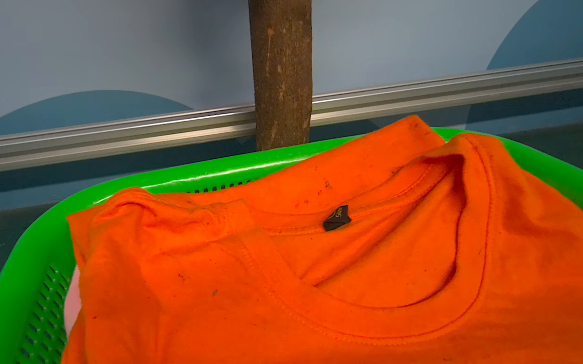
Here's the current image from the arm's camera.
The point at (322, 338) appears at a camera distance of 156 mm.
The estimated distance from the point at (246, 300) to the point at (412, 149) is 159 mm.
How much farther the point at (577, 156) is than the point at (246, 300) from the camera: 274 mm.
The camera is separated from the point at (412, 149) by 250 mm.
The photo places the point at (161, 109) at a depth of 387 mm.
